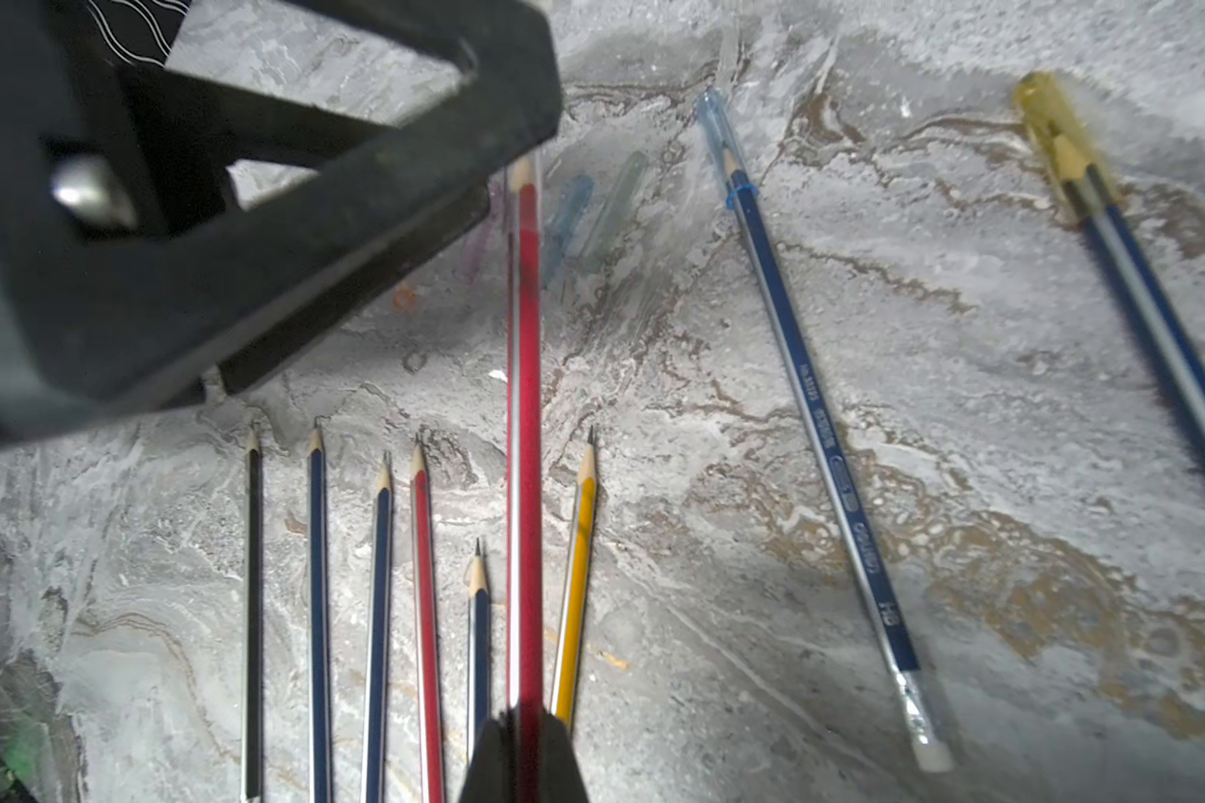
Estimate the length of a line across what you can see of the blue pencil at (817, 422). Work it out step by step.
Physical size: about 21.7 cm
Endpoints: (703, 93), (938, 771)
Size in pixels = sqrt((938 - 703)^2 + (771 - 93)^2) = 718 px
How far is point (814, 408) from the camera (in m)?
0.152
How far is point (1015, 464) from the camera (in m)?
0.132
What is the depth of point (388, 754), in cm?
19.5
